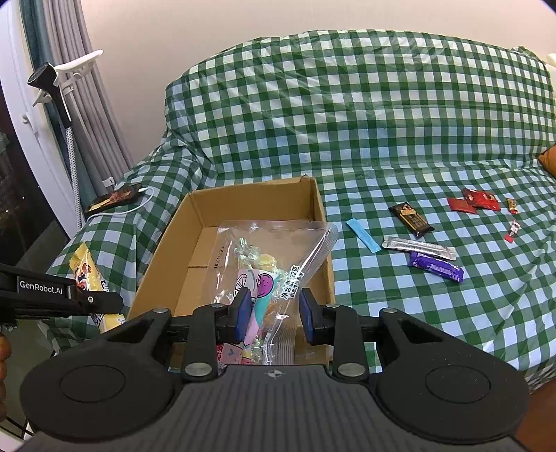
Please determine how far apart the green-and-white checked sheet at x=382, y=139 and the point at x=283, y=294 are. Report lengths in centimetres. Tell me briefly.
Roughly 70.4 cm.
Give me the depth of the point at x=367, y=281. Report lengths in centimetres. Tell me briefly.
Around 45.1 cm.
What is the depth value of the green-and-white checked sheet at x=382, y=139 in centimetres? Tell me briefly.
Close to 69.3 cm.
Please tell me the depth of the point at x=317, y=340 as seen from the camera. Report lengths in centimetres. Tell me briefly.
Looks like 9.4 cm.
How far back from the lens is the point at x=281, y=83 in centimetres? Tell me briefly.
Depth: 66.6 cm.
